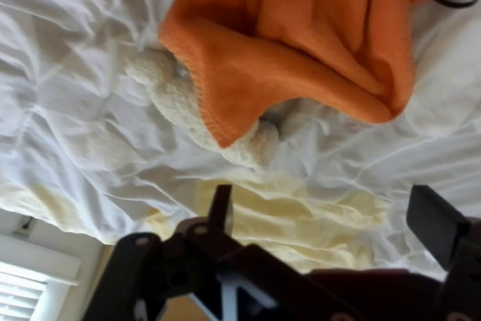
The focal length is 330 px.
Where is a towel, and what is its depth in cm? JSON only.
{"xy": [236, 76], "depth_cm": 28.7}
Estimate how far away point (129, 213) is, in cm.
54.9
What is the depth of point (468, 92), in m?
0.37
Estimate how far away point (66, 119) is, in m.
0.39
